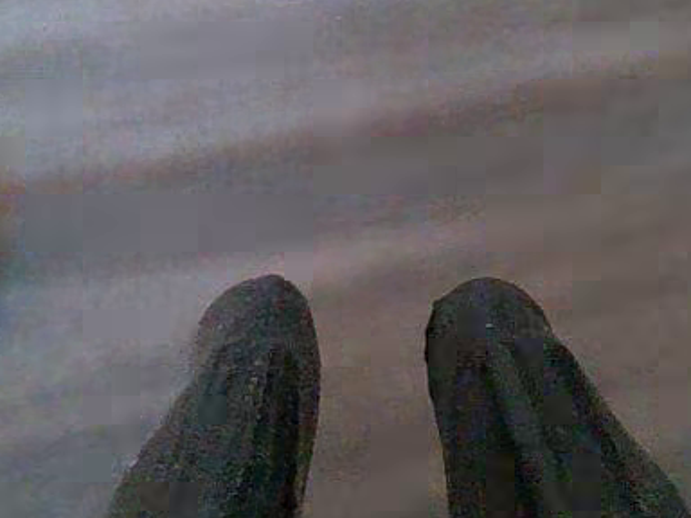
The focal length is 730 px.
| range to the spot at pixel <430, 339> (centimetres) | 9.8 |
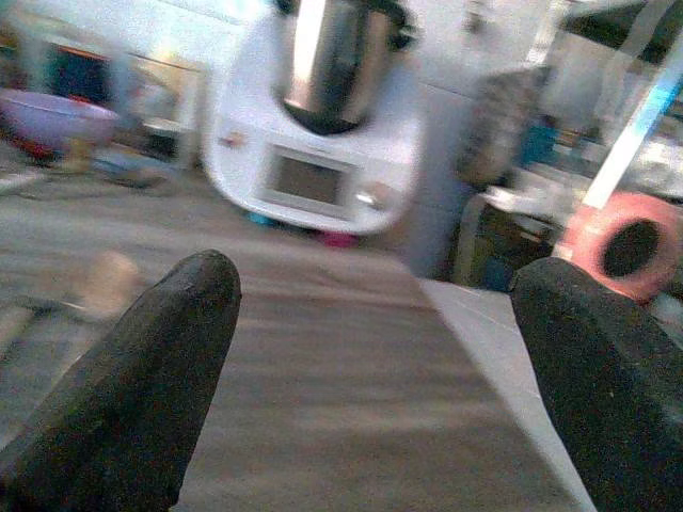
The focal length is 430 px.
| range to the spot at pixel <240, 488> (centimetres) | 17.9 |
